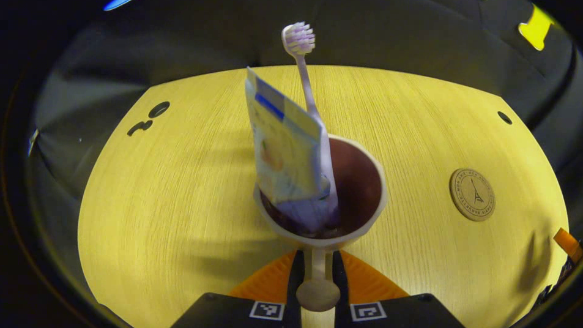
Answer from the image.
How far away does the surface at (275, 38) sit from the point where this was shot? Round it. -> 29 centimeters
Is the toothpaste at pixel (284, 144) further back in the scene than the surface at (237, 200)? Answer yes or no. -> no
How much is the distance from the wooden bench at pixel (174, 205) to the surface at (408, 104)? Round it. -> 37 centimeters
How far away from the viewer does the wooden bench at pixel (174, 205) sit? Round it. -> 19 centimeters
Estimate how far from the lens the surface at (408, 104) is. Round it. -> 27 centimeters
